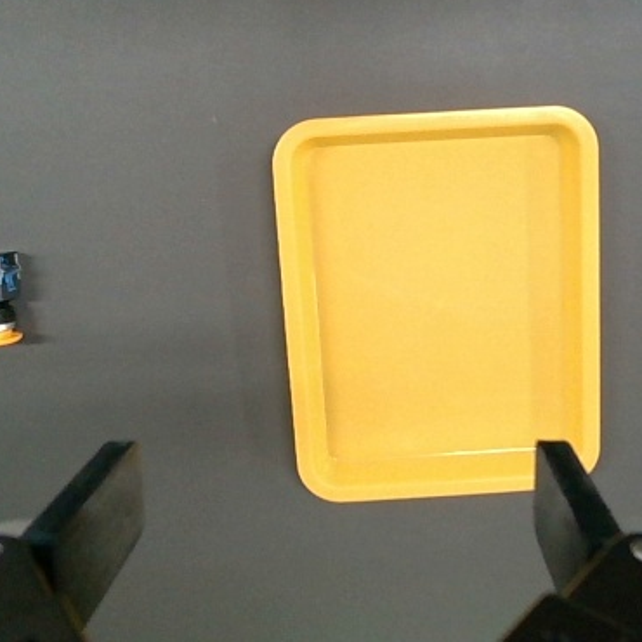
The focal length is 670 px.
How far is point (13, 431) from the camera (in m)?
0.61
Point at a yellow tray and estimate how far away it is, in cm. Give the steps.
Location: (439, 233)
Edge pixels: (433, 112), (454, 494)
Size in the image = sqrt((454 - 433)**2 + (494 - 112)**2) = 383 px
Actual size ~ 33.3 cm
Distance = focal length * actual size / size in the image = 670 * 33.3 / 383 = 58.3 cm
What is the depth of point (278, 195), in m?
0.55
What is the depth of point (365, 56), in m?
0.56
